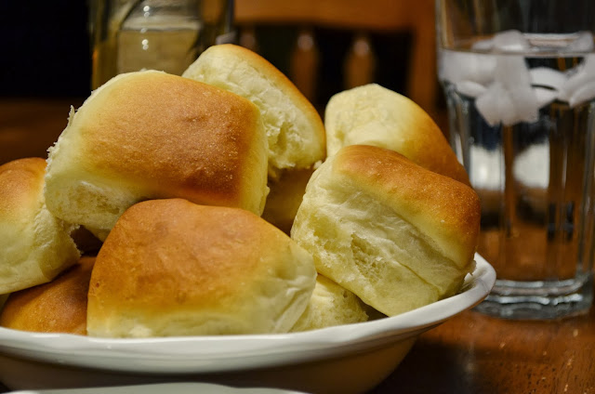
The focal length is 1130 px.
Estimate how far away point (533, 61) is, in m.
0.514
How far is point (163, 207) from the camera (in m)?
0.370
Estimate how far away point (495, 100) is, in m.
0.523
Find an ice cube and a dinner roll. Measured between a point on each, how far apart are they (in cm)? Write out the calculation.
Ice cube: at (517, 88), depth ≈ 51.6 cm
Dinner roll: at (197, 273), depth ≈ 35.3 cm
Gap across the image ≈ 15.0 cm
Depth gap = 51.6 - 35.3 = 16.3 cm
Total distance = sqrt(gap across the image^2 + depth gap^2) = sqrt(15.0^2 + 16.3^2) = 22.2 cm
